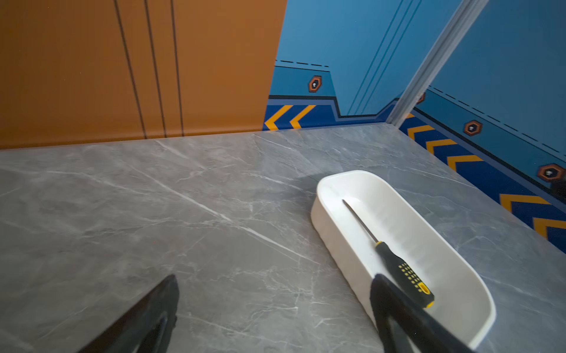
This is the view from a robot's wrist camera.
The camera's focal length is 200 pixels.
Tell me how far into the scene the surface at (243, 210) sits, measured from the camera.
Approx. 33.8 cm.

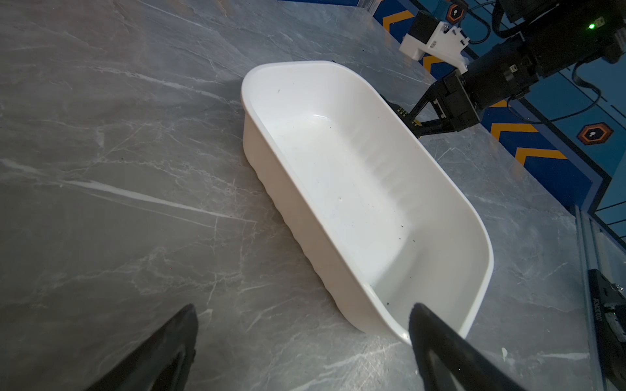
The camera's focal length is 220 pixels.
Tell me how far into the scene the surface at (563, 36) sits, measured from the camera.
Approx. 22.2 cm.

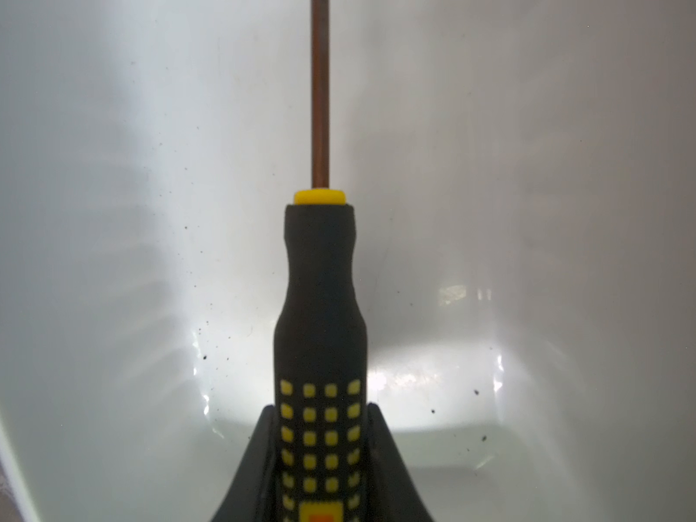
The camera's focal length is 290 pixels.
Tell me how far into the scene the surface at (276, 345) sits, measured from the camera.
Approx. 7.8 cm.

